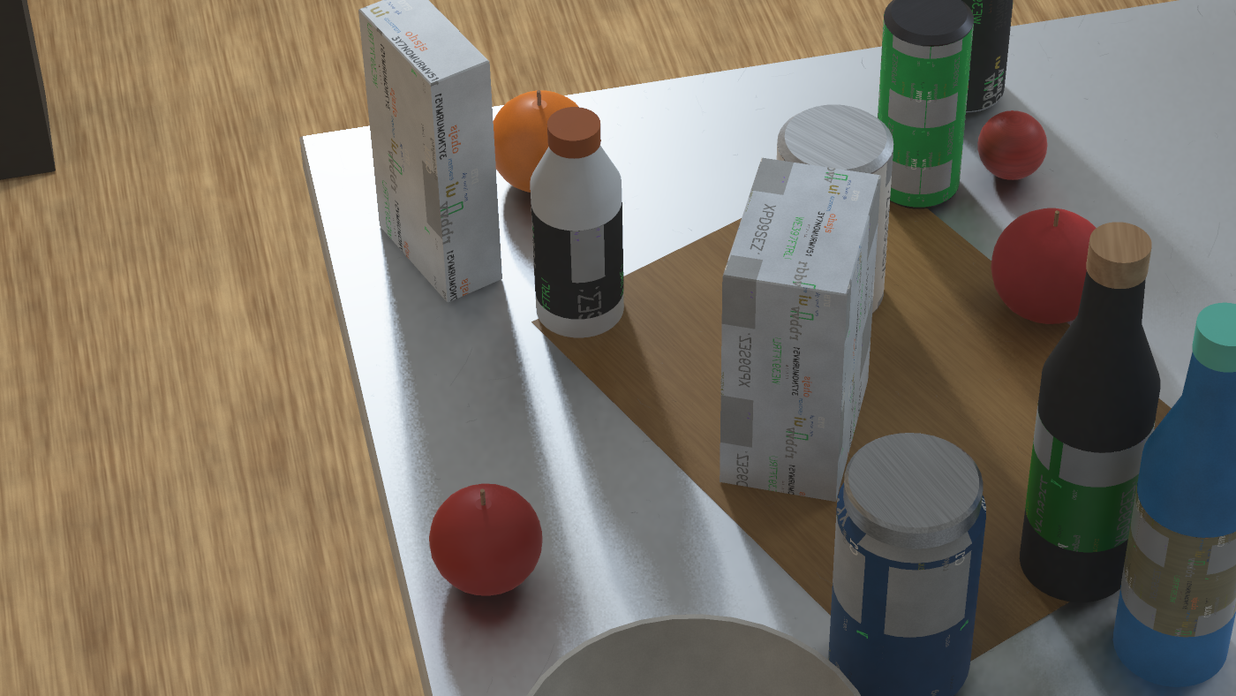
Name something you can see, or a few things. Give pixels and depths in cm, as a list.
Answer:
- bottle (577, 229): 161.4 cm

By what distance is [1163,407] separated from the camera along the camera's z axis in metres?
1.624

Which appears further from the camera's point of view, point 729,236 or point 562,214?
point 729,236

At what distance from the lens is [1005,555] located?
5.068 feet

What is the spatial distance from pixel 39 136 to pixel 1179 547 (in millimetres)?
1800

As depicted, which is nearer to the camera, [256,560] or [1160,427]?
[1160,427]

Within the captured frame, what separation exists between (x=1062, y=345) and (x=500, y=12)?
1816 millimetres

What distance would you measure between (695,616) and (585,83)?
1.688m

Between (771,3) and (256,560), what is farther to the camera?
(771,3)

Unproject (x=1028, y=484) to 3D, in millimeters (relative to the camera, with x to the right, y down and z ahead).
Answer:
(217, 72, 1500)

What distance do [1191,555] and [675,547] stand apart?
29.2cm

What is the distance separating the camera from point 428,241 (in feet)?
5.522

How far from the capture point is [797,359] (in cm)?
150.7

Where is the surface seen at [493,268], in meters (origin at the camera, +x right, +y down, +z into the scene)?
(-0.075, -0.048, 1.700)

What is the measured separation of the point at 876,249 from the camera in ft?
5.157

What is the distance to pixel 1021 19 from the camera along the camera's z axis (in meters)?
3.148

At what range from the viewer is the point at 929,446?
1.409m

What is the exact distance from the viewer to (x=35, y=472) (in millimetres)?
2671
